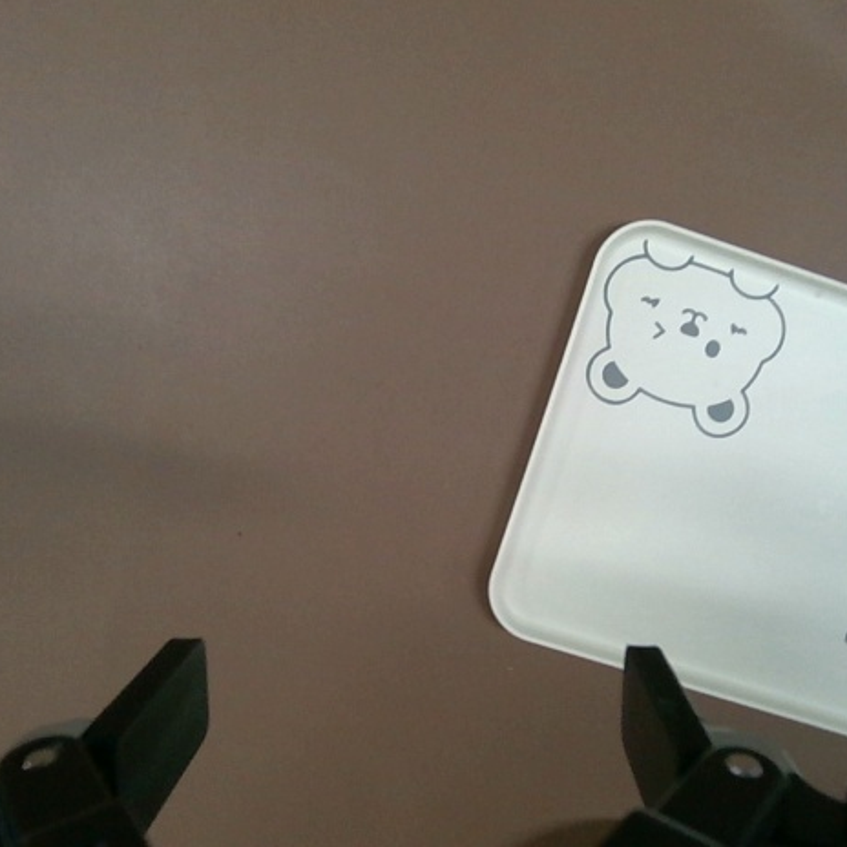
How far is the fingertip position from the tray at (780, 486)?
34.9 centimeters
